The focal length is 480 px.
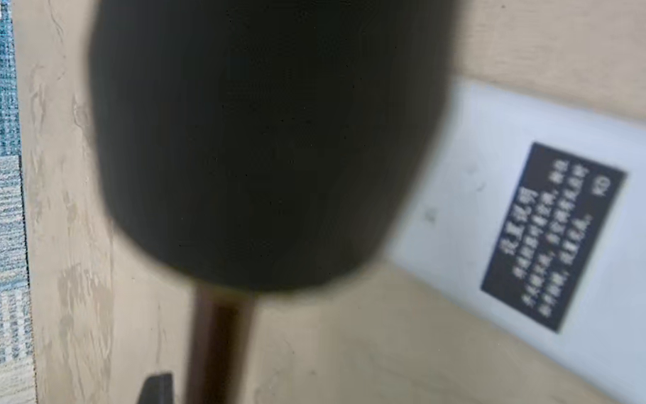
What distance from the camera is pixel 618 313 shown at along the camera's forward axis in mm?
126

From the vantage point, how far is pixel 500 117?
13.3 centimetres

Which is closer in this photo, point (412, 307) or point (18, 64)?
point (412, 307)

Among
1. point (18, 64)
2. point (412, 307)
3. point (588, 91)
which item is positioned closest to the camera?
point (588, 91)

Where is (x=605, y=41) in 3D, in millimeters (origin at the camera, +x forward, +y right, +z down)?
(134, 64, -37)

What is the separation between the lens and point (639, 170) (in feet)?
0.39

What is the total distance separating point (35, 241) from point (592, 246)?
422 mm

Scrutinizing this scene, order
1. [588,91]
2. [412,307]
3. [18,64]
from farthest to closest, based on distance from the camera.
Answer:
[18,64] → [412,307] → [588,91]

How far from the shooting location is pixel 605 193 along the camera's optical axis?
0.405ft

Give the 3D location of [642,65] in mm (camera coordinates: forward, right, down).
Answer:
(132, 69, -31)

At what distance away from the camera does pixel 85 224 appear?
0.33m

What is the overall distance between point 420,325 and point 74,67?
0.929 feet

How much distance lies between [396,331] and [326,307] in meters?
0.03

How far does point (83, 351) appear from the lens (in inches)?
13.84

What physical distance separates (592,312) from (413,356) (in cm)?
6.2

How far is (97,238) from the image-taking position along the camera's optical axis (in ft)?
1.04

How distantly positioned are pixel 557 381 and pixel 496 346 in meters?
0.01

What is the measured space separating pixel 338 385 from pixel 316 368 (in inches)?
0.40

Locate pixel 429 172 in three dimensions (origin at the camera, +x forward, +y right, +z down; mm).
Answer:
(145, 26, -9)

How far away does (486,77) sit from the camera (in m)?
0.15

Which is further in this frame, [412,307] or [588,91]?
[412,307]

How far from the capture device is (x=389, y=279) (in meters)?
0.18
